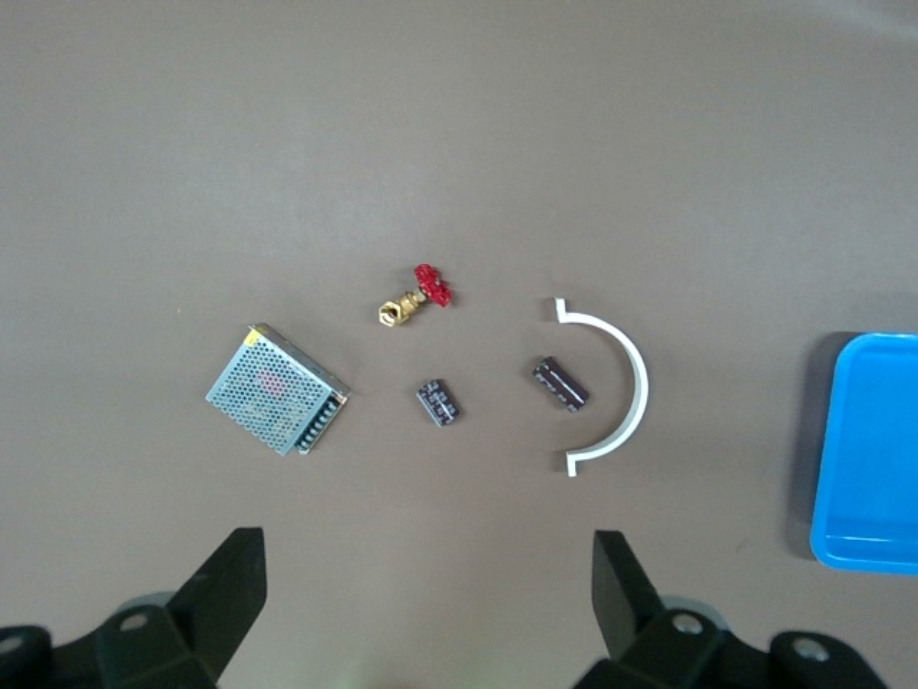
If motion from the meshed power supply's position to the red valve's position continued one more equal step, would it end up to the left or right of the red valve? Answer in JSON. -> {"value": "right"}
To hold on to the meshed power supply for as long as possible while panning, which way should the camera go, left or right? Answer in JSON. -> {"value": "left"}
